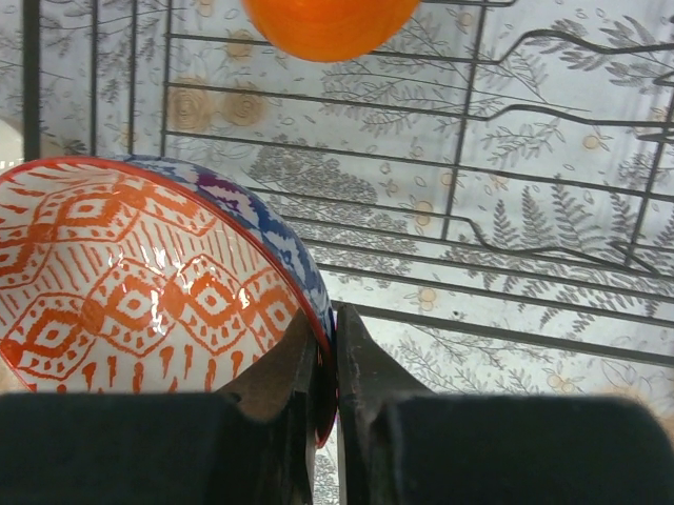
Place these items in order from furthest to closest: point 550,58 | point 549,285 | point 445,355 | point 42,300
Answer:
point 445,355 > point 549,285 > point 550,58 > point 42,300

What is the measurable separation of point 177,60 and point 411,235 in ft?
0.660

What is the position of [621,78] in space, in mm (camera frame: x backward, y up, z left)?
(-272, 104, -169)

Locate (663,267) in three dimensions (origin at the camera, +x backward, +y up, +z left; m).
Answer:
(-0.289, -0.010, -0.207)

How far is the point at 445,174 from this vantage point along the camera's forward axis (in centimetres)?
29.9

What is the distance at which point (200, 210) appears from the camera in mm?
139

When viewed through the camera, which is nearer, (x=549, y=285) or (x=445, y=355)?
(x=549, y=285)

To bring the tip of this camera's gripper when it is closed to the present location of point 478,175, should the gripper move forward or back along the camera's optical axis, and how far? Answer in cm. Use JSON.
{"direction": "forward", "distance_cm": 14.7}

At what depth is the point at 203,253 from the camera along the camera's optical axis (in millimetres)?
151

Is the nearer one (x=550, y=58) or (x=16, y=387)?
(x=550, y=58)

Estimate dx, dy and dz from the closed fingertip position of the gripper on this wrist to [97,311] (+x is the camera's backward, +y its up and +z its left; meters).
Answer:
(-0.009, -0.001, 0.081)

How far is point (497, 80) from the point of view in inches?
11.14

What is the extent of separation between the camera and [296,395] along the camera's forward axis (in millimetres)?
76

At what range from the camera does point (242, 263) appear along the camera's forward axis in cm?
14.8

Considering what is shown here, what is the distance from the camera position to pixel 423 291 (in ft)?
1.040

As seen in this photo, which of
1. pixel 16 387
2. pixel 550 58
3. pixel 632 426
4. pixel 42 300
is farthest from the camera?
pixel 16 387

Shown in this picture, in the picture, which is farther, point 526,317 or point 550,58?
point 526,317

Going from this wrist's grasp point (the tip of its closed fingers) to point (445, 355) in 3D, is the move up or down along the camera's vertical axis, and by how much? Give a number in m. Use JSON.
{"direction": "down", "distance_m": 0.053}

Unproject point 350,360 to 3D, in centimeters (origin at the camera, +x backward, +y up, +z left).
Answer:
(-9.4, -2.2, -0.3)

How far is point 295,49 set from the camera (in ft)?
0.868

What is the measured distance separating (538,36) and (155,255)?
255mm

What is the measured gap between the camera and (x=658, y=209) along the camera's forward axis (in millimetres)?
282

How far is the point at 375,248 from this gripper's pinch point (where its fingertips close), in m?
0.171

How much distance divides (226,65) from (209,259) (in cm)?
20.5

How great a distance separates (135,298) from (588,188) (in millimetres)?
268

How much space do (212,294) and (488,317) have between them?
0.216 metres

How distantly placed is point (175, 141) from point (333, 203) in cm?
12.8
